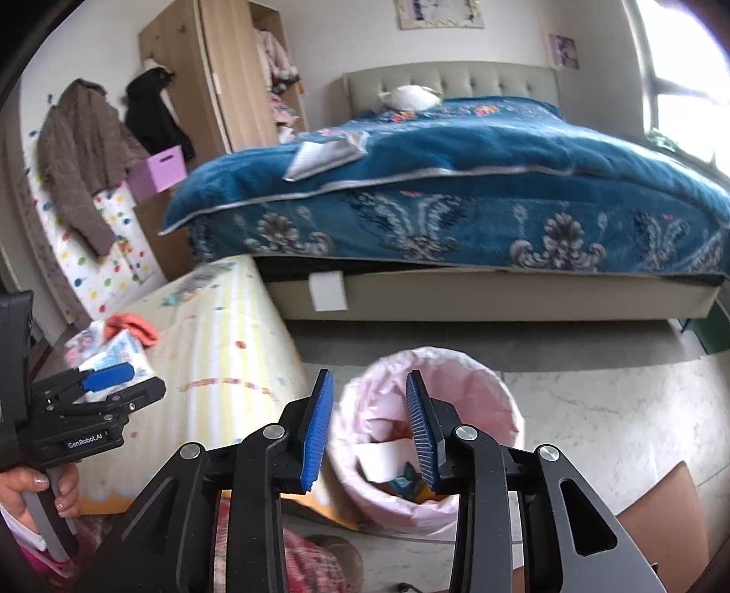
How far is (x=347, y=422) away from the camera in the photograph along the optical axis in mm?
389

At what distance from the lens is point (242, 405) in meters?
0.264

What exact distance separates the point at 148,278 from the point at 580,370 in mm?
2177

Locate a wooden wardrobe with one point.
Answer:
(229, 73)

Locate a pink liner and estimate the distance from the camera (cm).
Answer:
[461,382], 43.5 cm

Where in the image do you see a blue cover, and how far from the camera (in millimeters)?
(455, 182), 432 millimeters

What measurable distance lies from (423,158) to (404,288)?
1.002 ft

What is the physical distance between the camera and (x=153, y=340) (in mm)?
337

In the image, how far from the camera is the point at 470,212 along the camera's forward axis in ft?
1.512

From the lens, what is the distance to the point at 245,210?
1.833ft

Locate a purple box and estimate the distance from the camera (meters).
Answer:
(159, 173), 1.095 meters

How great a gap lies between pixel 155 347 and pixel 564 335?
1.010 metres

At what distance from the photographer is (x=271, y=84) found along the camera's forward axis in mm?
1667

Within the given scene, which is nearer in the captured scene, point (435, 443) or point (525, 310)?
point (435, 443)

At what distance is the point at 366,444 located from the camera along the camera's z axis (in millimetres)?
439

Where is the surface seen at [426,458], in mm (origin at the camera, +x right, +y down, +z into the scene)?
(18, 45, 77)

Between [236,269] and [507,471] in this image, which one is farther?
[236,269]

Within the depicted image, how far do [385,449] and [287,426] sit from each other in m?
0.435

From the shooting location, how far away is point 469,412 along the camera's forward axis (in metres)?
0.451

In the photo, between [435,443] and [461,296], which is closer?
[435,443]

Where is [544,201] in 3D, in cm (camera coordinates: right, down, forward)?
(31.5, -19.4, 40.6)
